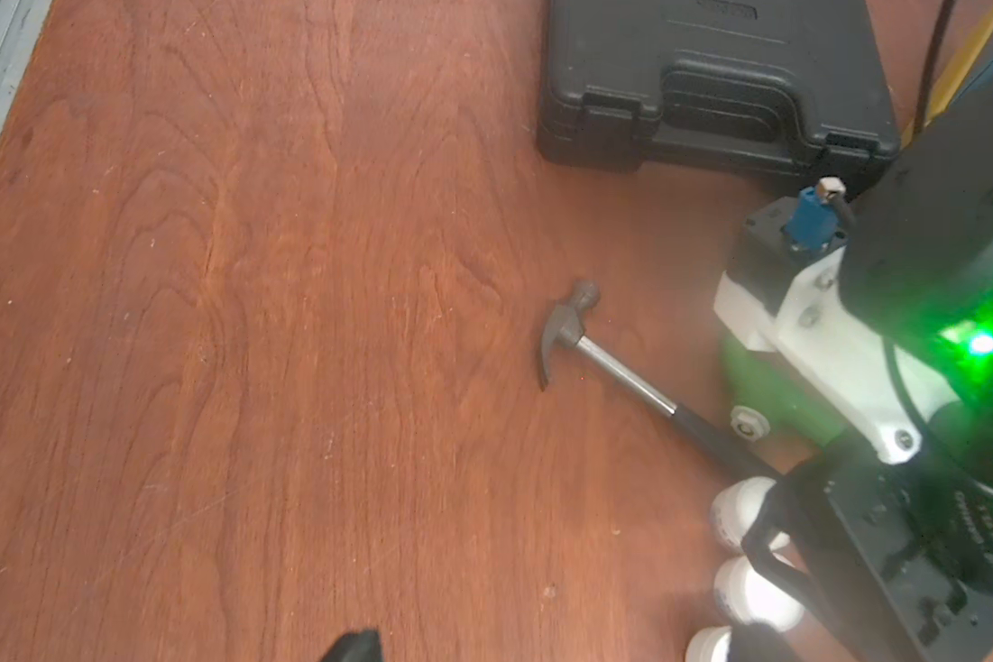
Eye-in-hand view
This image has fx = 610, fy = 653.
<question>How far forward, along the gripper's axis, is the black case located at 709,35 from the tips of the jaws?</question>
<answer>~0.357m</answer>
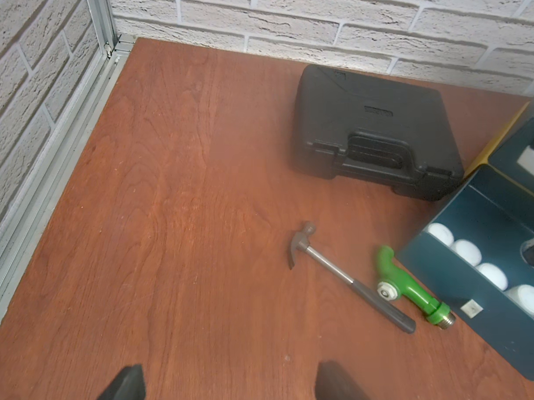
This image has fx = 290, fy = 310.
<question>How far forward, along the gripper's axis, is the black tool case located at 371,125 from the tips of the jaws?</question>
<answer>~0.371m</answer>
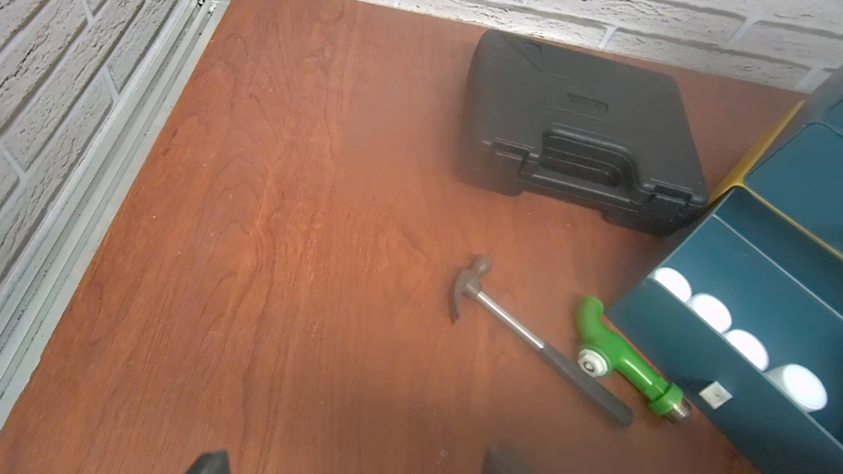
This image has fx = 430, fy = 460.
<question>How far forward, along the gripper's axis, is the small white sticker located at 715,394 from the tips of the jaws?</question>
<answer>~0.183m</answer>
